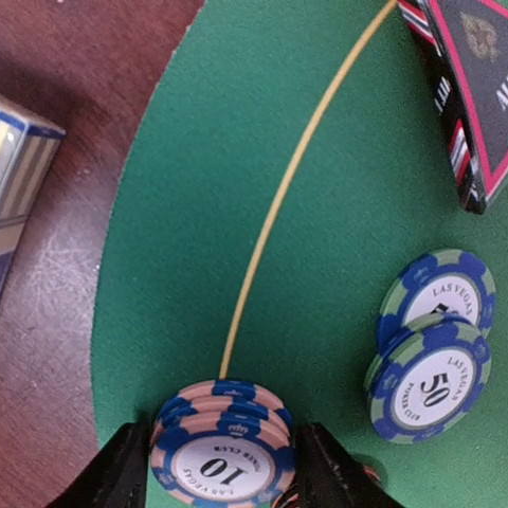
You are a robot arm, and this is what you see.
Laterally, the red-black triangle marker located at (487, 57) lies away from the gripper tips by 6.5cm to the right.
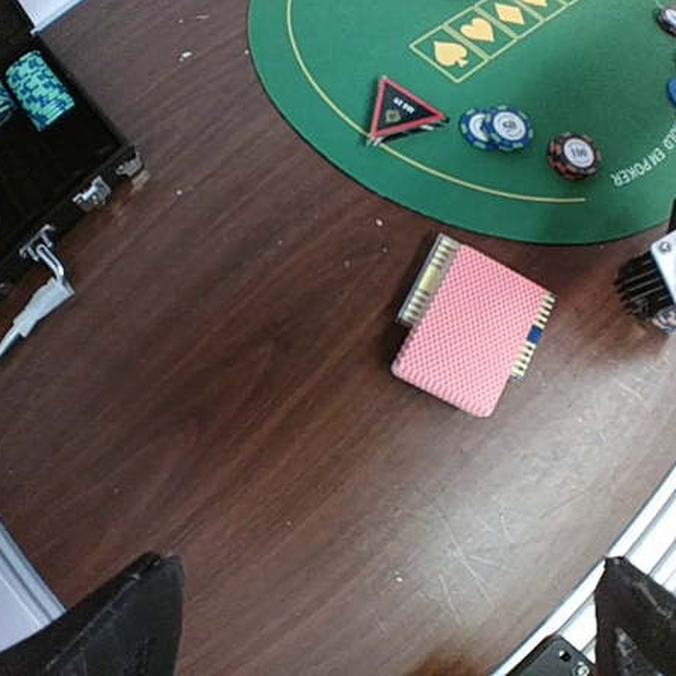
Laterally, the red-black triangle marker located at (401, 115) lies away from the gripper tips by 1.3cm to the right.
